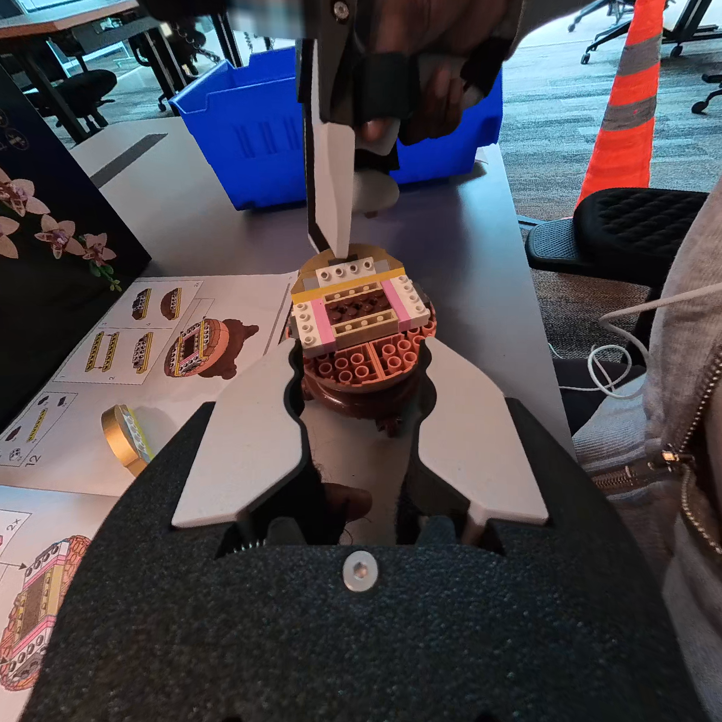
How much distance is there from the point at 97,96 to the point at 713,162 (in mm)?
3599

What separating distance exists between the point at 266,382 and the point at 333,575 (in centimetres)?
6.3

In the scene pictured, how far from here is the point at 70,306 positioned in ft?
0.811

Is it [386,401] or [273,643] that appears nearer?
[273,643]

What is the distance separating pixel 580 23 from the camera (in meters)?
3.138

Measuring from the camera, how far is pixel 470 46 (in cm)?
16.6

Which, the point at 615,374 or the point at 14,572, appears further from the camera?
the point at 615,374

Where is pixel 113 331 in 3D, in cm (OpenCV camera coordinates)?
(-21.3, -2.5, 26.1)

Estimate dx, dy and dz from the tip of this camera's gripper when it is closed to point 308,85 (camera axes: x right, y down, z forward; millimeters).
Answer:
(-29, -145, 25)

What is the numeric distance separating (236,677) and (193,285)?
308 millimetres

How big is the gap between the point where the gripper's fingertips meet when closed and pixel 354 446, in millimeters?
69

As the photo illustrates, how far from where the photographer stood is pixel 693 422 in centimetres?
13.2

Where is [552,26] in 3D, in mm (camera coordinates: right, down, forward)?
(2040, -3551, 3220)

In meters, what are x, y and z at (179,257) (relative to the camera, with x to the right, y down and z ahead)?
(-0.191, -0.109, 0.319)

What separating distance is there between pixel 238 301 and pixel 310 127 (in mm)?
148

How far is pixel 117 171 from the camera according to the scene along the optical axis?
1.595 ft

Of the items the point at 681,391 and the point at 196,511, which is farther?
the point at 681,391

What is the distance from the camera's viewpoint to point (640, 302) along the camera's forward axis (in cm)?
105.0

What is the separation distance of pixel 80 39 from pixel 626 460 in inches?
107.13

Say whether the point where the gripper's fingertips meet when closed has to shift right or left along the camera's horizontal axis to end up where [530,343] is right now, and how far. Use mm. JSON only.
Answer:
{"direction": "right", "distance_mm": 116}

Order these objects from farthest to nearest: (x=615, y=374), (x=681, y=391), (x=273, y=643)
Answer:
(x=615, y=374), (x=681, y=391), (x=273, y=643)

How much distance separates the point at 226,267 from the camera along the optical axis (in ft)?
0.981

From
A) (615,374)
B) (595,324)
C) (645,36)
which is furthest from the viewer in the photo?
(595,324)

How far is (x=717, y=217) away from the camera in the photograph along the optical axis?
13.2 cm

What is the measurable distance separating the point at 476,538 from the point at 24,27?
260.3 centimetres

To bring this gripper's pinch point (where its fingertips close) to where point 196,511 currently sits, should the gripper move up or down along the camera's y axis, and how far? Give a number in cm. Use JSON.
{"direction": "down", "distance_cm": 4.0}

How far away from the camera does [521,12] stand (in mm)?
160
